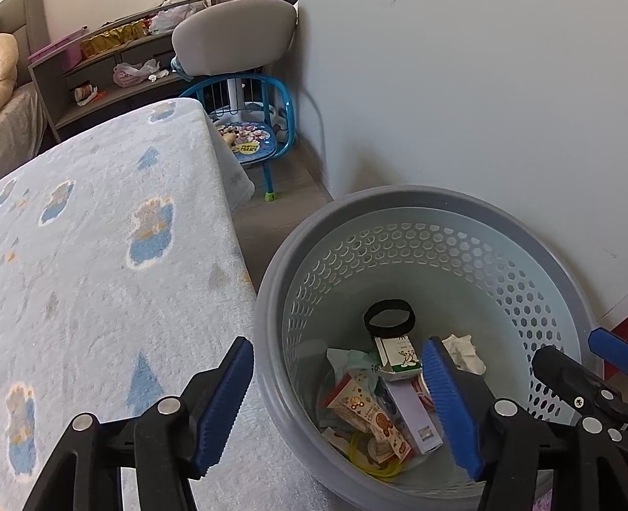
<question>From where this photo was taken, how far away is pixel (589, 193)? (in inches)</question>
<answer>Approximately 8.6 in.</answer>
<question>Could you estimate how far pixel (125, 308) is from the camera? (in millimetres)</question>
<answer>I'd say 221 mm.</answer>
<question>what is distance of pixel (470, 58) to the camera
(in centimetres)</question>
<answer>Roughly 30.7 cm from the viewpoint.</answer>
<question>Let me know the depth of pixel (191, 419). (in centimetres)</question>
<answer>Somewhere near 7.1 cm.</answer>
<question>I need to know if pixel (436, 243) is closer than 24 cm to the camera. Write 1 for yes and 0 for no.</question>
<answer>0</answer>
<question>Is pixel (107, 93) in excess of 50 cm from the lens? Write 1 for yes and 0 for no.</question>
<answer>1</answer>
